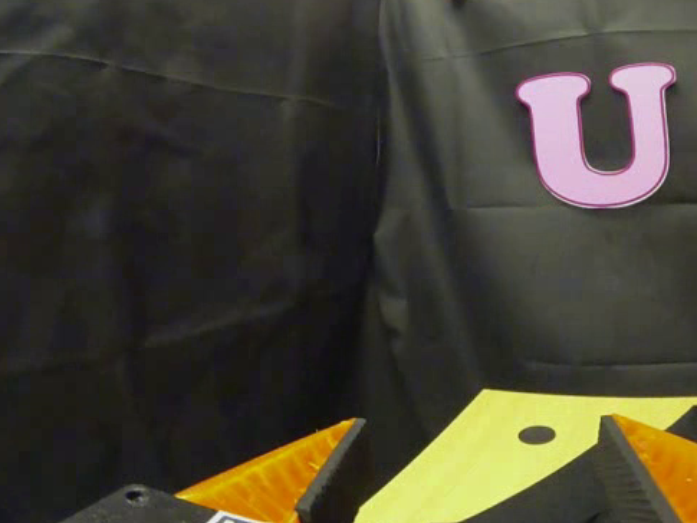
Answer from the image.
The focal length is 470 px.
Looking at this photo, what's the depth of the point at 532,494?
The depth is 40.2cm.
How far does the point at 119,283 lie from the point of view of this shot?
Its depth is about 50.8cm.
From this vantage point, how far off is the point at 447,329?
I'd say 96.8cm.
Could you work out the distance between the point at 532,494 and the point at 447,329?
Just about 58.0cm.
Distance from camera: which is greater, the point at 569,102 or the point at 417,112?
The point at 417,112 is farther.
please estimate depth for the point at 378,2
Maybe 96.4cm.
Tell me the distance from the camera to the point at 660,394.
About 67.3cm from the camera.
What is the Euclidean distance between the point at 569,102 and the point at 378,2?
That's roughly 59.1cm.
